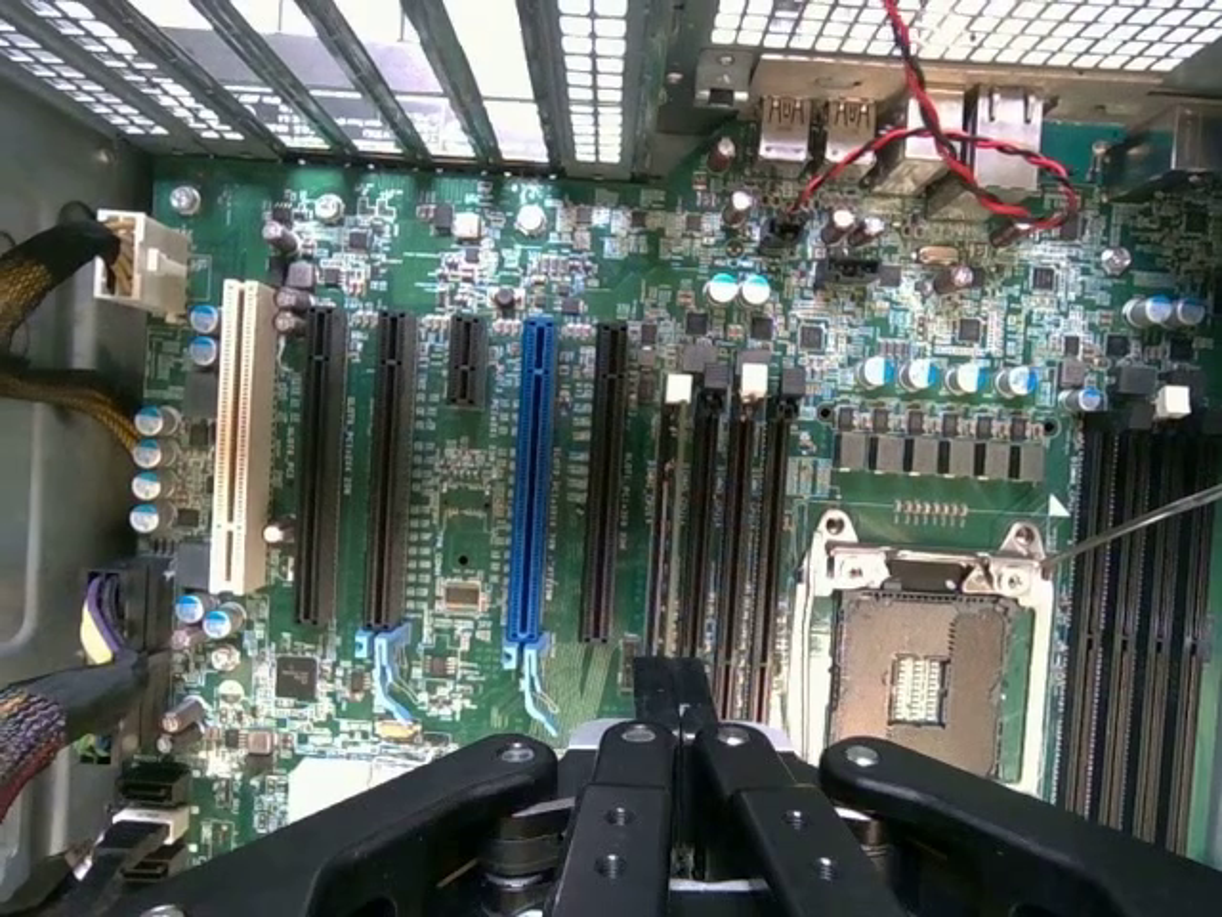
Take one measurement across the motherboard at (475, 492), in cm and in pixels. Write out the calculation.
Actual span: about 27.4 cm
Edges: (133, 512), (1083, 458)
Span in the image = sqrt((1083 - 133)^2 + (512 - 458)^2) = 952 px
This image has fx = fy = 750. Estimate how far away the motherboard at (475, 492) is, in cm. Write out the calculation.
Depth = focal length * actual span / span in the image = 750 * 27.4 / 952 = 21.6 cm
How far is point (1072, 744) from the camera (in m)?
0.217
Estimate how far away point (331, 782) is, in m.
0.217
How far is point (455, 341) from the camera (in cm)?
20.9
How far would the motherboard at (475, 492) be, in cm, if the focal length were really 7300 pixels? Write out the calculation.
Depth = focal length * actual span / span in the image = 7300 * 27.4 / 952 = 210.1 cm
